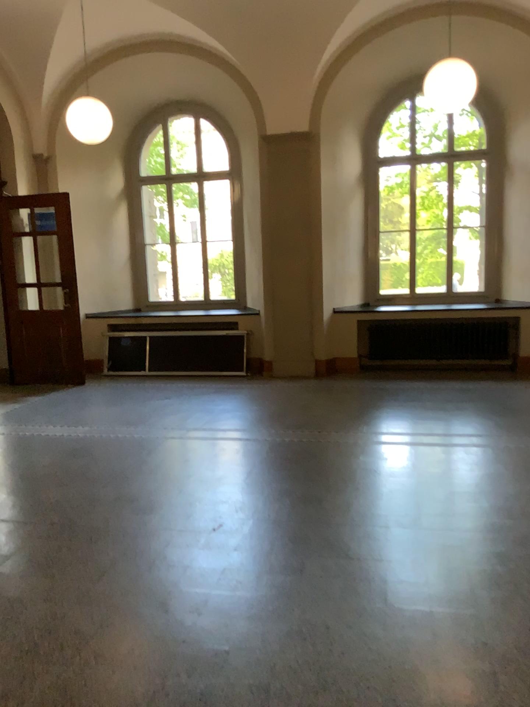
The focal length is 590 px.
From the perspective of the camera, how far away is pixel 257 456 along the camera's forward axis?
4730 millimetres

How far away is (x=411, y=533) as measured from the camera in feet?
10.7

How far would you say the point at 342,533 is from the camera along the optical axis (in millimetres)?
3299

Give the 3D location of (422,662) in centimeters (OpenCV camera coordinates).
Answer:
(60, 119, 220)

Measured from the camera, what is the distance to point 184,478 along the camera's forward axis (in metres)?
4.28

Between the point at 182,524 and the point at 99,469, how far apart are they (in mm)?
1279

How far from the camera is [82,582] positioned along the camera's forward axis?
2.87m

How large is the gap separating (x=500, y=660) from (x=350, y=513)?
140 cm

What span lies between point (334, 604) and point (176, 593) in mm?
736

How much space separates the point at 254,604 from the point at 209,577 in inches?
13.4

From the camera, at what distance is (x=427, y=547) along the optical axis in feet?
10.2

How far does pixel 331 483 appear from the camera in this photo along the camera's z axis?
4.07m

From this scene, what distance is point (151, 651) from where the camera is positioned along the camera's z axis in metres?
2.32

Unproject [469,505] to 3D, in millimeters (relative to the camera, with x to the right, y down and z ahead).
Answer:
(1272, 988, 3623)

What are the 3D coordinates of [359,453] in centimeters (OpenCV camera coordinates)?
(76, 86, 468)

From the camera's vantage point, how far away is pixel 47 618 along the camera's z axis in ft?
8.46
